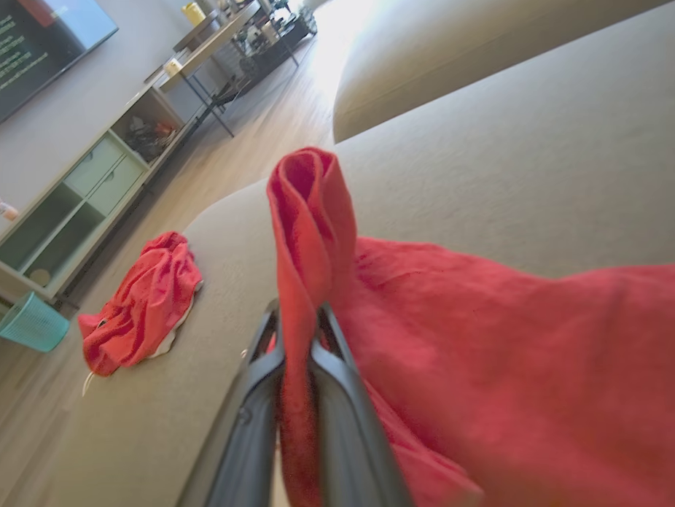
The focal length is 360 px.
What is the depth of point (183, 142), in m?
3.081
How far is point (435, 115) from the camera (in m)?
0.357
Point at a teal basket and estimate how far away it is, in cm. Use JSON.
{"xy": [33, 324], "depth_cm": 166.5}
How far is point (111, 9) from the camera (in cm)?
251.9
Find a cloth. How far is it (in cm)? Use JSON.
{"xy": [482, 349], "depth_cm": 15.0}
